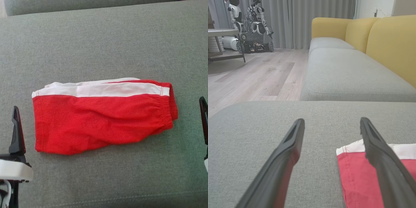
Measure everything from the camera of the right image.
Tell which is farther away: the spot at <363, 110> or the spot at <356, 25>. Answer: the spot at <356, 25>
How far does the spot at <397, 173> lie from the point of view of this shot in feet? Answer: The camera is 0.2 feet from the spot at <397, 173>.
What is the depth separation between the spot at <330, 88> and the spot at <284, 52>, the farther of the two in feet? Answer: 8.2 feet behind.
